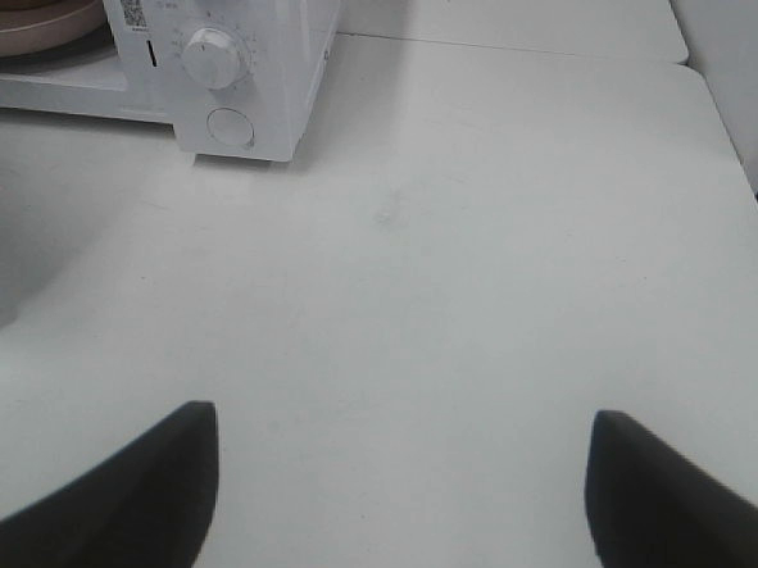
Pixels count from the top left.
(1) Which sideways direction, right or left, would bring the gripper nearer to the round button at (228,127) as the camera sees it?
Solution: left
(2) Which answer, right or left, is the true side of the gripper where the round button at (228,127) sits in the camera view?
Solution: left
